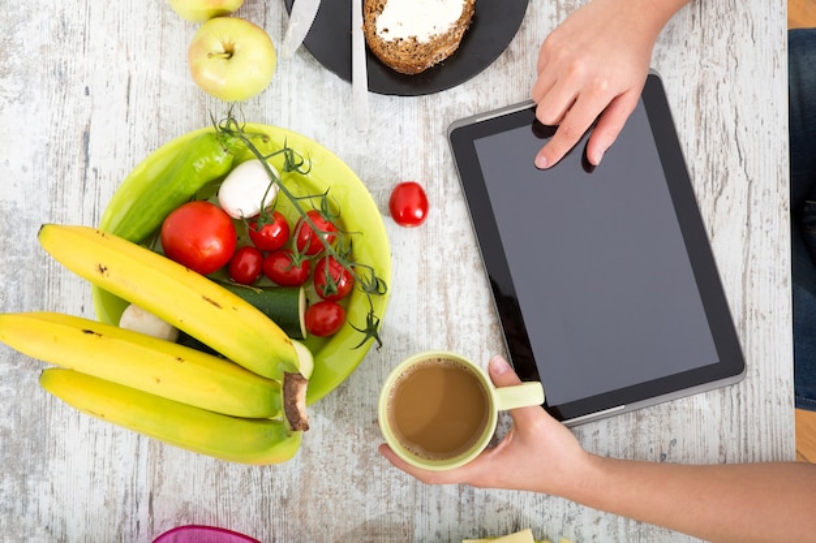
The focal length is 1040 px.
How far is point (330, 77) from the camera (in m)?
0.86
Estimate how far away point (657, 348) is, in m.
0.83
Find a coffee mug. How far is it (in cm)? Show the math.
Position in the image: (445, 409)
Edges: (379, 419), (542, 392)
Size in pixels = sqrt((542 - 379)^2 + (419 - 392)^2) = 165 px
True size: about 12.4 cm
Distance = focal length * true size / size in pixels = 1040 * 12.4 / 165 = 78.2 cm
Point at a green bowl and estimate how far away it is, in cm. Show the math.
Position in the image: (352, 220)
Edges: (157, 150), (386, 304)
Size in pixels = sqrt((386 - 157)^2 + (304 - 150)^2) = 276 px
True size: about 21.7 cm
Distance = focal length * true size / size in pixels = 1040 * 21.7 / 276 = 81.8 cm
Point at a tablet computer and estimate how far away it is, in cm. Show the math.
Position in the image: (597, 263)
Edges: (511, 107), (673, 396)
Size in pixels = sqrt((673 - 511)^2 + (396 - 107)^2) = 331 px
True size: about 26.6 cm
Distance = focal length * true size / size in pixels = 1040 * 26.6 / 331 = 83.6 cm
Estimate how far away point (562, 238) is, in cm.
83.9
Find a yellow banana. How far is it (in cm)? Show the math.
Position in the image: (174, 297)
Edges: (43, 227), (296, 362)
Size in pixels = sqrt((296 - 43)^2 + (362 - 227)^2) = 287 px
True size: about 20.5 cm
Distance = focal length * true size / size in pixels = 1040 * 20.5 / 287 = 74.3 cm
